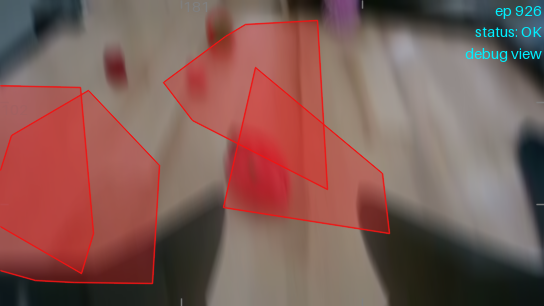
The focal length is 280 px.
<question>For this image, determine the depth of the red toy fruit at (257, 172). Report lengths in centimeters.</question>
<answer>Around 21 centimetres.</answer>
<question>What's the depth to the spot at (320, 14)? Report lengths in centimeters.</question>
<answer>Around 50 centimetres.</answer>
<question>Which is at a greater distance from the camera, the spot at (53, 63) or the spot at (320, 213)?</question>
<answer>The spot at (53, 63).</answer>
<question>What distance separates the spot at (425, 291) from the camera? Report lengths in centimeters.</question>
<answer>Around 7 centimetres.</answer>
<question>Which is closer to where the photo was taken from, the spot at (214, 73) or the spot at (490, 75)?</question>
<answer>The spot at (214, 73).</answer>
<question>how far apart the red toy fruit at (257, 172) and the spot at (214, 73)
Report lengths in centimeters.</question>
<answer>Around 19 centimetres.</answer>
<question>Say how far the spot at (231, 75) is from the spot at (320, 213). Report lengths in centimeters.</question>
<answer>Around 21 centimetres.</answer>
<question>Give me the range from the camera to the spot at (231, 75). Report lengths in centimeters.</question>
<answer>Around 35 centimetres.</answer>
